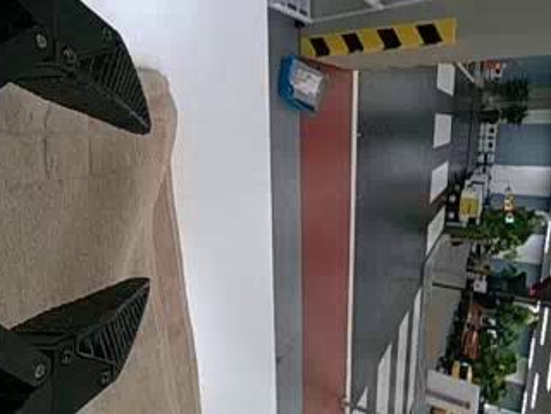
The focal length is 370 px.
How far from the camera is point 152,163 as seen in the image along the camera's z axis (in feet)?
0.919

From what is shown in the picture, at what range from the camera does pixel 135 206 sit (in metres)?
0.272

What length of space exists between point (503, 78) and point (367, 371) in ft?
40.721

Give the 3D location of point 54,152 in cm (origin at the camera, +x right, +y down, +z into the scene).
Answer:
(-14.0, -3.4, 23.9)

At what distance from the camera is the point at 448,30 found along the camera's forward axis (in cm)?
165.2

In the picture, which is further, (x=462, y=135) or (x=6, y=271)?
(x=462, y=135)

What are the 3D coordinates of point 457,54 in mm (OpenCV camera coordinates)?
(1014, -851, 2029)

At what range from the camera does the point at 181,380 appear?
0.351 meters

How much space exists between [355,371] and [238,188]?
3613mm

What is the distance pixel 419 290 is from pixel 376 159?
140.99 inches

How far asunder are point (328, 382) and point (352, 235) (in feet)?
3.887

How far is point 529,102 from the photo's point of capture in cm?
1209.7

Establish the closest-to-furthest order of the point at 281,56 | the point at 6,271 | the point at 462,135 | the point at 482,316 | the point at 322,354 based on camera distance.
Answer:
the point at 6,271, the point at 281,56, the point at 322,354, the point at 462,135, the point at 482,316

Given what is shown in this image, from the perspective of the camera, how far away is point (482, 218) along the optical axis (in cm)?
853.6

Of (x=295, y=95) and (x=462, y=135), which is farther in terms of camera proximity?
(x=462, y=135)

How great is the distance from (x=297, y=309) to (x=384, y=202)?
1.962m

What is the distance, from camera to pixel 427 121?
5.543m

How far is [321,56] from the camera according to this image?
205.7 centimetres

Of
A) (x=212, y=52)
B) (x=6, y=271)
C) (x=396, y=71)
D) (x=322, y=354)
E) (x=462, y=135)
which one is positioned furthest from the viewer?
(x=462, y=135)

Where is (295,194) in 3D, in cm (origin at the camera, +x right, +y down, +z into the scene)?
(11.8, -7.6, 218.4)

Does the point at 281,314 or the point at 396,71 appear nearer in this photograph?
the point at 281,314

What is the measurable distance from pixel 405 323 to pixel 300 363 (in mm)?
3503

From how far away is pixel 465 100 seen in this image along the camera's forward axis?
9.325 m
